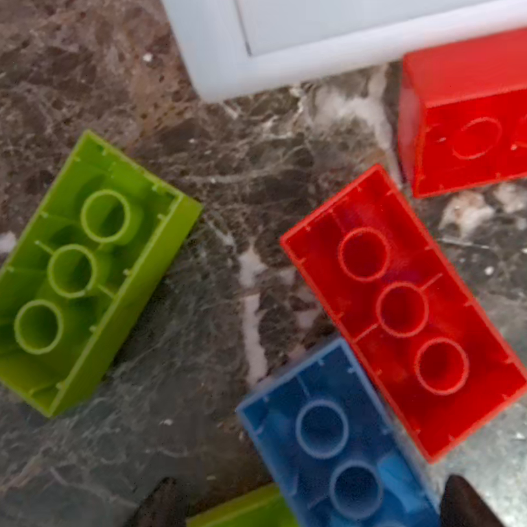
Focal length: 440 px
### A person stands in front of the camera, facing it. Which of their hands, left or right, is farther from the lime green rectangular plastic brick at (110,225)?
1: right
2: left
2: left

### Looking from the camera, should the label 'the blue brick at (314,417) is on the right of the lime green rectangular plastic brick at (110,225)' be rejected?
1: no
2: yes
1: no

